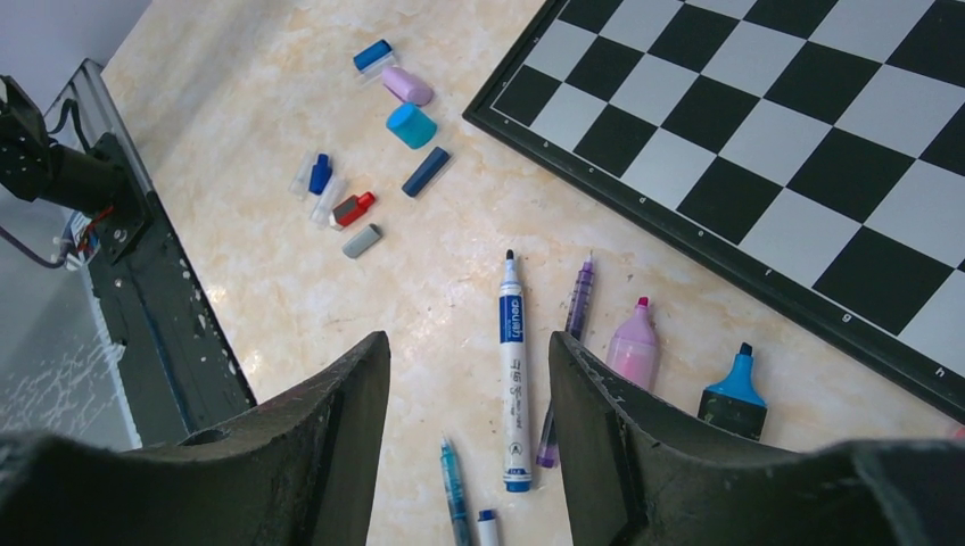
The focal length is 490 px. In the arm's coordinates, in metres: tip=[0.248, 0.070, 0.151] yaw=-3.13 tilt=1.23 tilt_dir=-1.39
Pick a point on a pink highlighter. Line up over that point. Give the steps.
Pink highlighter: at (632, 358)
Going straight down, the gripper lands at: (585, 388)
Error right in the picture ≈ 0.028 m
Error up in the picture ≈ 0.012 m
Picture right, in the arm's axes = (cos(yaw), sin(yaw)) = (cos(-3.13), sin(-3.13)) = (-1.000, -0.012)
Picture up, in the arm's axes = (-sin(yaw), cos(yaw)) = (0.012, -1.000)
Move = error right × picture right + error up × picture up = 0.028 × (-1.000, -0.012) + 0.012 × (0.012, -1.000) = (-0.028, -0.012) m
Goal = tip + move = (0.248, 0.070) + (-0.028, -0.012) = (0.220, 0.058) m
Length of the move = √((-0.028)² + (-0.012)²) = 0.030 m
Lined up to begin with (within 0.02 m)? 0.030 ≥ 0.02, so no
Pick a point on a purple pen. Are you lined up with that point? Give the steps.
Purple pen: at (584, 278)
Going straight down, the gripper lands at: (585, 388)
Error right in the picture ≈ 0.005 m
Error up in the picture ≈ 0.060 m
Picture right, in the arm's axes = (cos(yaw), sin(yaw)) = (cos(-3.13), sin(-3.13)) = (-1.000, -0.012)
Picture up, in the arm's axes = (-sin(yaw), cos(yaw)) = (0.012, -1.000)
Move = error right × picture right + error up × picture up = 0.005 × (-1.000, -0.012) + 0.060 × (0.012, -1.000) = (-0.004, -0.060) m
Goal = tip + move = (0.248, 0.070) + (-0.004, -0.060) = (0.244, 0.010) m
Length of the move = √((-0.004)² + (-0.060)²) = 0.060 m
Lined up (within 0.02 m)? 0.060 ≥ 0.02, so no
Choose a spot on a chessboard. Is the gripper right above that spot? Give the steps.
Chessboard: at (752, 120)
Going straight down, the gripper lands at: (585, 388)
Error right in the picture ≈ 0.100 m
Error up in the picture ≈ 0.126 m
Picture right, in the arm's axes = (cos(yaw), sin(yaw)) = (cos(-3.13), sin(-3.13)) = (-1.000, -0.012)
Picture up, in the arm's axes = (-sin(yaw), cos(yaw)) = (0.012, -1.000)
Move = error right × picture right + error up × picture up = 0.100 × (-1.000, -0.012) + 0.126 × (0.012, -1.000) = (-0.098, -0.127) m
Goal = tip + move = (0.248, 0.070) + (-0.098, -0.127) = (0.150, -0.057) m
Length of the move = √((-0.098)² + (-0.127)²) = 0.160 m
Lined up (within 0.02 m)? 0.160 ≥ 0.02, so no
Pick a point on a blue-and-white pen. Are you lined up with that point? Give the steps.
Blue-and-white pen: at (517, 457)
Going straight down, the gripper lands at: (585, 388)
Error right in the picture ≈ -0.037 m
Error up in the picture ≈ -0.037 m
Picture right, in the arm's axes = (cos(yaw), sin(yaw)) = (cos(-3.13), sin(-3.13)) = (-1.000, -0.012)
Picture up, in the arm's axes = (-sin(yaw), cos(yaw)) = (0.012, -1.000)
Move = error right × picture right + error up × picture up = -0.037 × (-1.000, -0.012) + (-0.037) × (0.012, -1.000) = (0.037, 0.037) m
Goal = tip + move = (0.248, 0.070) + (0.037, 0.037) = (0.285, 0.107) m
Length of the move = √(0.037² + 0.037²) = 0.052 m
Lined up (within 0.02 m)? 0.052 ≥ 0.02, so no
